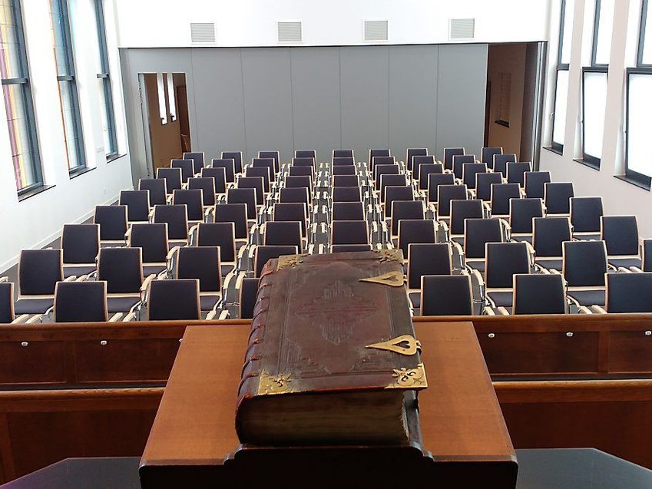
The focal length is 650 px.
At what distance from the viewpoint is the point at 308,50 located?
14.1 metres

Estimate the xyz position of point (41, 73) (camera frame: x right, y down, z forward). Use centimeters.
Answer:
(-445, -267, 1005)

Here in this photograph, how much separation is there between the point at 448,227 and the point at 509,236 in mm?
746

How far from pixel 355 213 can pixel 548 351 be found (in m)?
4.11

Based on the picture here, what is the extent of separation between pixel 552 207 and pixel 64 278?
6080 millimetres

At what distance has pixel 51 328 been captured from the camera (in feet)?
12.7

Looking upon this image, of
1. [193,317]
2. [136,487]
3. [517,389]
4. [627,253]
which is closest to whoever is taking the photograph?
[136,487]

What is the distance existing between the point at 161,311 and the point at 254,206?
12.8 feet

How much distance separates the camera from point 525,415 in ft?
8.61

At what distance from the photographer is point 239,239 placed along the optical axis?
7.82m

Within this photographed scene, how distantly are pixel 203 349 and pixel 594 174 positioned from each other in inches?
405

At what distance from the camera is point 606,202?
10.4 m

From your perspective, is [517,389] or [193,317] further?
[193,317]

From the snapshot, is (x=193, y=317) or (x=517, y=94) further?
(x=517, y=94)

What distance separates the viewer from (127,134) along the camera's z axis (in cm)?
1408

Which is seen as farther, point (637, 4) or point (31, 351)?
point (637, 4)

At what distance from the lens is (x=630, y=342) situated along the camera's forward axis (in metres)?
3.90

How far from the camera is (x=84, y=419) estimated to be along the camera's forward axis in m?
2.64

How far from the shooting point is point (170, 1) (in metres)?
13.6

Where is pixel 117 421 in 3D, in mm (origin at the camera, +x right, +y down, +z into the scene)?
(-857, 724, 2652)

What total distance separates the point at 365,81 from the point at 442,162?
8.69 ft

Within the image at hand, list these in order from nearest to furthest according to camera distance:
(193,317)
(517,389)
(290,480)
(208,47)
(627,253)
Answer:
(290,480), (517,389), (193,317), (627,253), (208,47)

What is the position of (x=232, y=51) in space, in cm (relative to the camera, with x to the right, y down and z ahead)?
(-202, -418, 1403)
